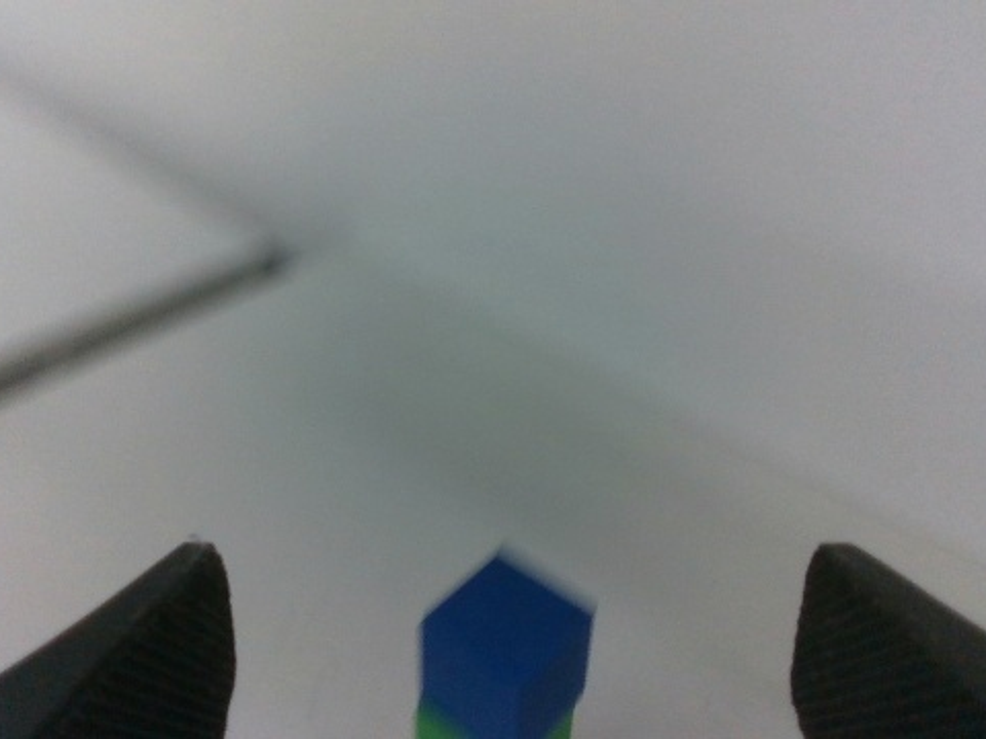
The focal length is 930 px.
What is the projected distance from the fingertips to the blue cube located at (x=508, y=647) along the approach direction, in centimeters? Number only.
18.3
